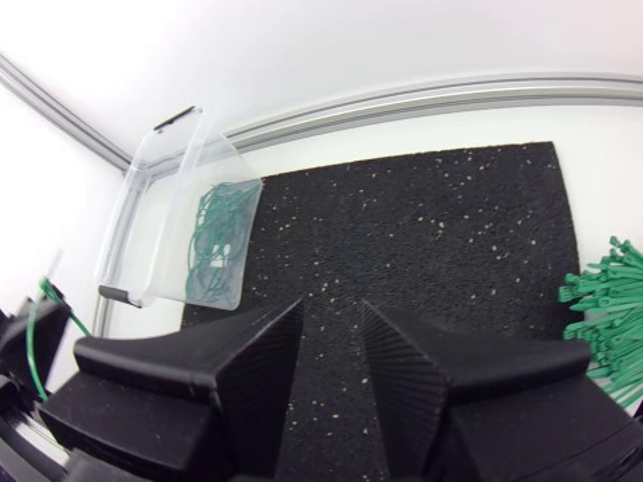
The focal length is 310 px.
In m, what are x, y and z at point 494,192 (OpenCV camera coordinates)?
(0.213, -0.059, 0.329)

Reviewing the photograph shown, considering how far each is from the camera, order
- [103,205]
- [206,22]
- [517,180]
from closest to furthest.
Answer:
[517,180] < [206,22] < [103,205]

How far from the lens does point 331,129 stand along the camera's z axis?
0.501 m

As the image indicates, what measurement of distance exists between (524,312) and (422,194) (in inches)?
7.68

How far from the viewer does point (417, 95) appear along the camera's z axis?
408 mm

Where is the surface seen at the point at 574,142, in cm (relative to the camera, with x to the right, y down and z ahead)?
(35.4, -13.4, 30.2)

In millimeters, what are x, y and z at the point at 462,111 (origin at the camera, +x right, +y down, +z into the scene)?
(217, -198, 403)

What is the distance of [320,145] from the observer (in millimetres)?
506

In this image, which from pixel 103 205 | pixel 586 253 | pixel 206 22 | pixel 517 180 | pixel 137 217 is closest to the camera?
pixel 586 253

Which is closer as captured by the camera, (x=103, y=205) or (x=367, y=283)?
(x=367, y=283)

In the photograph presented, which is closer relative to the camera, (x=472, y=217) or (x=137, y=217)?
(x=472, y=217)

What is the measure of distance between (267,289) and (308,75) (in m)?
0.345

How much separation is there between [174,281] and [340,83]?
15.45 inches

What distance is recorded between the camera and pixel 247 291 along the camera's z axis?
45.1cm

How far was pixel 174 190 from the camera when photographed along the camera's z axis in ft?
1.069

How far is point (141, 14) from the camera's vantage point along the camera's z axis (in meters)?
0.316

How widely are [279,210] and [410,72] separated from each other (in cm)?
30.3

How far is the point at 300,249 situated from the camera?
0.431 m

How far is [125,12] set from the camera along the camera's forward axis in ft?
1.007

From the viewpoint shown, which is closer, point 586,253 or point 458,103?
point 586,253

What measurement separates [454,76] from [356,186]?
0.775 feet

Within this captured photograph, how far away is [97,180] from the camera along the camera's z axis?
66.4 cm

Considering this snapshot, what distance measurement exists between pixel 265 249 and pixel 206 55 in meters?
0.341
